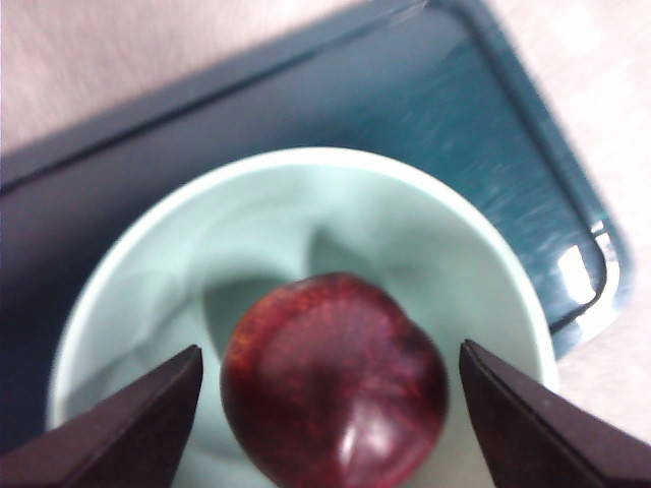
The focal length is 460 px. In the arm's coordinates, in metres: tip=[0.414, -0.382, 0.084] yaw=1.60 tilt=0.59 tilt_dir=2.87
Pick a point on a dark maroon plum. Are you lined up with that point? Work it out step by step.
Dark maroon plum: pixel (336, 383)
Going straight down, the gripper lands at: (336, 355)
Error right in the image ≈ -0.003 m
Error up in the image ≈ -0.006 m
Image right, in the arm's axes = (cos(yaw), sin(yaw)) = (cos(1.60), sin(1.60)) = (-0.029, 1.000)
Image up, in the arm's axes = (-sin(yaw), cos(yaw)) = (-1.000, -0.029)
Move = error right × image right + error up × image up = -0.003 × (-0.029, 1.000) + (-0.006) × (-1.000, -0.029) = (0.006, -0.003) m
Target = tip + move = (0.414, -0.382) + (0.006, -0.003) = (0.420, -0.385) m
Distance to move = √(0.006² + (-0.003)²) = 0.007 m
Lined up (within 0.02 m)? 0.007 < 0.02, so yes
